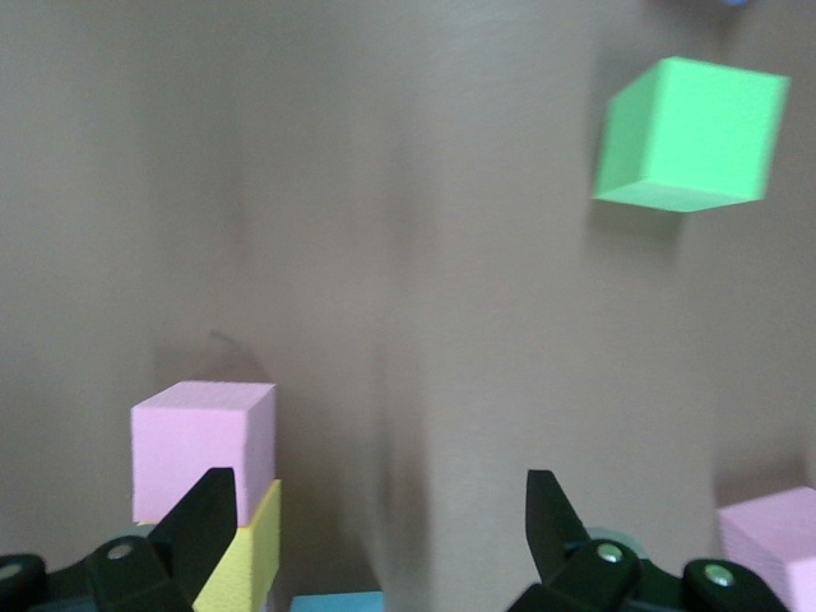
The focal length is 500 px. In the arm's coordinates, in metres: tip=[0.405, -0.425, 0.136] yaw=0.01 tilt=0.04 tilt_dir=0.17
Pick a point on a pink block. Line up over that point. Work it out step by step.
Pink block: at (199, 426)
Going straight down, the gripper lands at: (386, 391)
Error right in the picture ~ -0.094 m
Error up in the picture ~ -0.001 m
Picture right, in the arm's axes = (cos(yaw), sin(yaw)) = (cos(0.01), sin(0.01)) = (1.000, 0.010)
Picture up, in the arm's axes = (-sin(yaw), cos(yaw)) = (-0.010, 1.000)
Move = error right * picture right + error up * picture up = -0.094 * (1.000, 0.010) + (-0.001) * (-0.010, 1.000) = (-0.094, -0.002) m
Goal = tip + move = (0.405, -0.425) + (-0.094, -0.002) = (0.311, -0.427) m
Distance to move = sqrt((-0.094)**2 + (-0.002)**2) = 0.094 m
Lined up before moving (within 0.02 m)? 0.094 >= 0.02, so no
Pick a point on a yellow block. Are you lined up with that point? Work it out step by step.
Yellow block: at (239, 585)
Going straight down, the gripper lands at: (386, 391)
Error right in the picture ~ -0.079 m
Error up in the picture ~ -0.086 m
Picture right, in the arm's axes = (cos(yaw), sin(yaw)) = (cos(0.01), sin(0.01)) = (1.000, 0.010)
Picture up, in the arm's axes = (-sin(yaw), cos(yaw)) = (-0.010, 1.000)
Move = error right * picture right + error up * picture up = -0.079 * (1.000, 0.010) + (-0.086) * (-0.010, 1.000) = (-0.078, -0.087) m
Goal = tip + move = (0.405, -0.425) + (-0.078, -0.087) = (0.327, -0.512) m
Distance to move = sqrt((-0.078)**2 + (-0.087)**2) = 0.117 m
Lined up (within 0.02 m)? 0.117 >= 0.02, so no
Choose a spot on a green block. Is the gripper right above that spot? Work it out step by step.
Green block: at (692, 128)
Going straight down, the gripper lands at: (386, 391)
Error right in the picture ~ 0.154 m
Error up in the picture ~ 0.142 m
Picture right, in the arm's axes = (cos(yaw), sin(yaw)) = (cos(0.01), sin(0.01)) = (1.000, 0.010)
Picture up, in the arm's axes = (-sin(yaw), cos(yaw)) = (-0.010, 1.000)
Move = error right * picture right + error up * picture up = 0.154 * (1.000, 0.010) + 0.142 * (-0.010, 1.000) = (0.153, 0.144) m
Goal = tip + move = (0.405, -0.425) + (0.153, 0.144) = (0.558, -0.281) m
Distance to move = sqrt(0.153**2 + 0.144**2) = 0.210 m
Lined up (within 0.02 m)? 0.210 >= 0.02, so no
